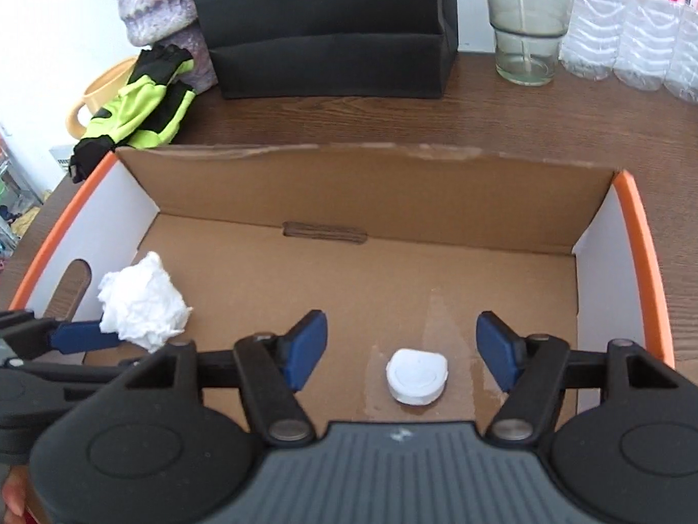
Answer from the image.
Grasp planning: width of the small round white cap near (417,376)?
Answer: 28 millimeters
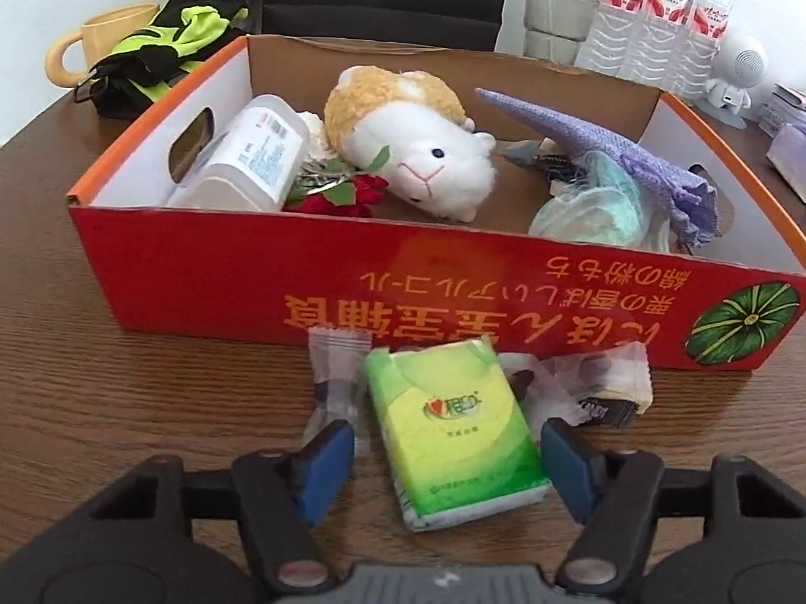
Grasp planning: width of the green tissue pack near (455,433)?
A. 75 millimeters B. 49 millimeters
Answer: B
